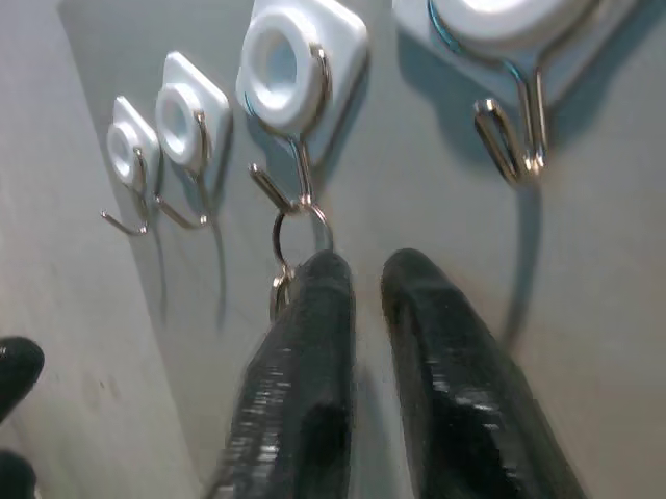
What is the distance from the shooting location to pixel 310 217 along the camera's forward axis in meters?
0.127

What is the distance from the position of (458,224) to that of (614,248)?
1.20 inches

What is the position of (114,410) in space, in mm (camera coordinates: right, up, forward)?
(-204, -155, 389)

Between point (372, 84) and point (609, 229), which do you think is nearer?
point (609, 229)

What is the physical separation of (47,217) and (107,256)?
0.159 meters

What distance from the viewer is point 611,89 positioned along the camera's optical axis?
0.223ft

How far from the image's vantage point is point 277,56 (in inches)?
4.41

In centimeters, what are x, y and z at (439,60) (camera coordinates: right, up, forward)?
(2.2, 3.9, 8.8)

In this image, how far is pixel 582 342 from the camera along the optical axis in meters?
0.082

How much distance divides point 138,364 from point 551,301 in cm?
29.1

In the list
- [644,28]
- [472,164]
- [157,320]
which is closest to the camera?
[644,28]

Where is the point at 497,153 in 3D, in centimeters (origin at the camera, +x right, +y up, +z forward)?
(3.3, 1.8, 8.3)

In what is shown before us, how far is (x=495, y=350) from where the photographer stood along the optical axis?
0.071 metres

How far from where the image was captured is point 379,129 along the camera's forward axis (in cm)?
10.3

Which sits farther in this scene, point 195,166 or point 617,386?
point 195,166

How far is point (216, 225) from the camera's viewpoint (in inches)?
6.63

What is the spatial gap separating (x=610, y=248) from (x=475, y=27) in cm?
4.7

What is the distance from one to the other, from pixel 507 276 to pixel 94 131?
24.6 cm

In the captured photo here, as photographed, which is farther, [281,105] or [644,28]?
[281,105]

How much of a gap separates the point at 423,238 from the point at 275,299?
2.77 inches

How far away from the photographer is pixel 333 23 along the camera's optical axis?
10.0 centimetres

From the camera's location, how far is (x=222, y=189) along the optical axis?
159 mm

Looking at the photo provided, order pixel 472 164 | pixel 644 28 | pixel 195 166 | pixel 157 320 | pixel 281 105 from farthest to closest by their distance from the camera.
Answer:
pixel 157 320
pixel 195 166
pixel 281 105
pixel 472 164
pixel 644 28
